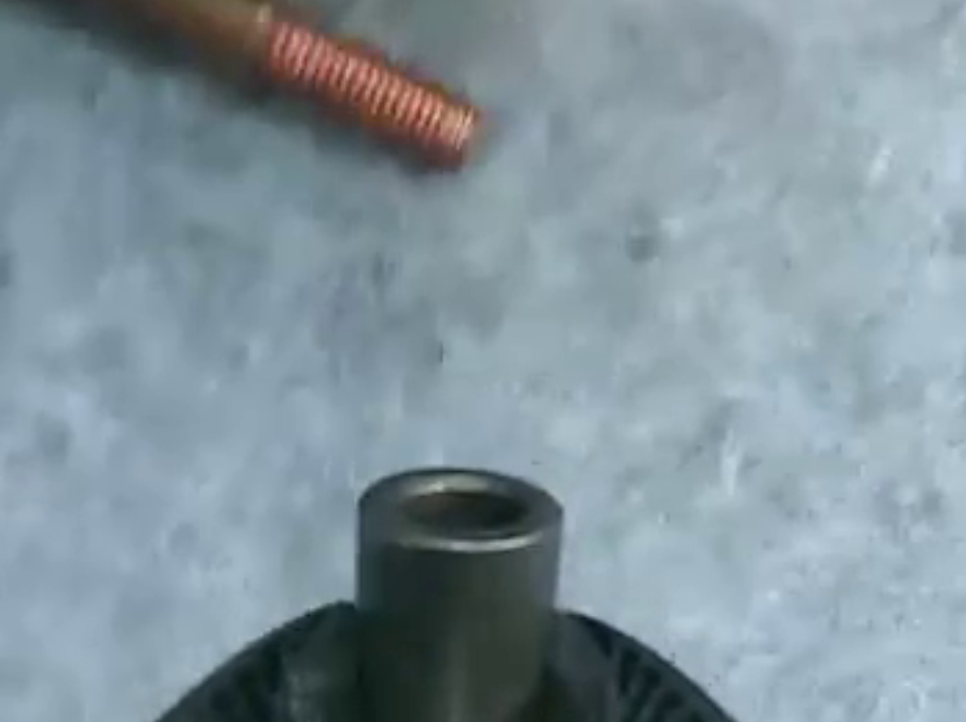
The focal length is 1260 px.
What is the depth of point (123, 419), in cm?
15.5
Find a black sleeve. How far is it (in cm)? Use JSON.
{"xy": [452, 654], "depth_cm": 11.0}
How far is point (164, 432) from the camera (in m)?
0.155
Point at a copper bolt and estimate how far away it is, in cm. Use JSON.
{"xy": [172, 9], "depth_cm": 14.9}
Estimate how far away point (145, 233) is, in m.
0.155
